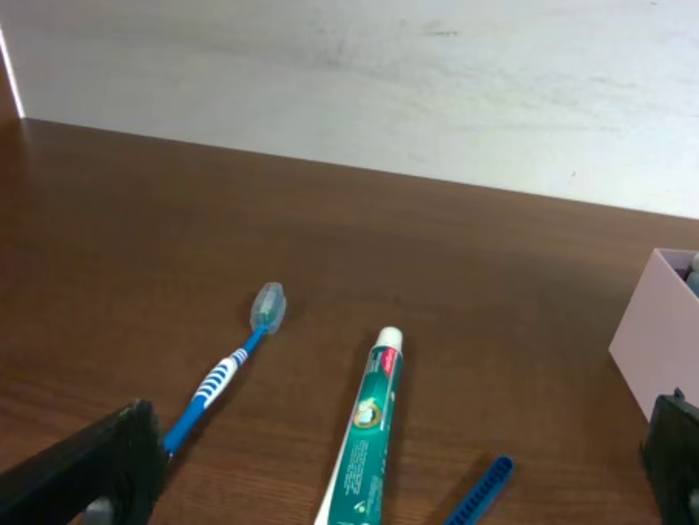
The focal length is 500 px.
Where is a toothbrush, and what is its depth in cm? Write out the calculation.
Position in the image: (272, 301)
Endpoints: (175, 453), (282, 289)
Apparent size = sqrt((282 - 175)**2 + (453 - 289)**2) = 196 px
True size ~ 12.9 cm
Distance from the camera = focal length * true size / apparent size = 500 * 12.9 / 196 = 32.9 cm
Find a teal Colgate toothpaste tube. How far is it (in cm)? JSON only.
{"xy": [354, 494], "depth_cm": 24.5}
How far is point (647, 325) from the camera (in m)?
0.350
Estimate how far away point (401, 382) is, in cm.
33.1
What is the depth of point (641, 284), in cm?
35.5
